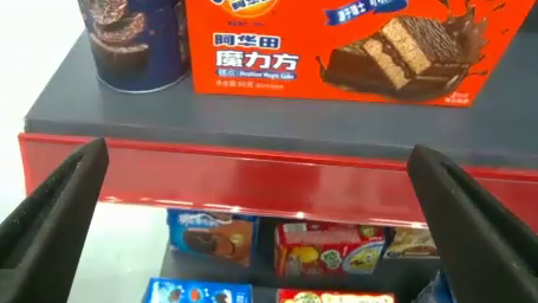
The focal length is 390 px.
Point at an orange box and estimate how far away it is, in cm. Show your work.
Location: (362, 31)
Edge pixels: (189, 33), (514, 33)
Apparent span = 514 - 189 = 325 px
Real span: about 17.8 cm
Distance = focal length * real span / apparent span = 390 * 17.8 / 325 = 21.4 cm
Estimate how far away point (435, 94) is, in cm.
24.1
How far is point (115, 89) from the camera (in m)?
0.261
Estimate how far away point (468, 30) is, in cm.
20.8
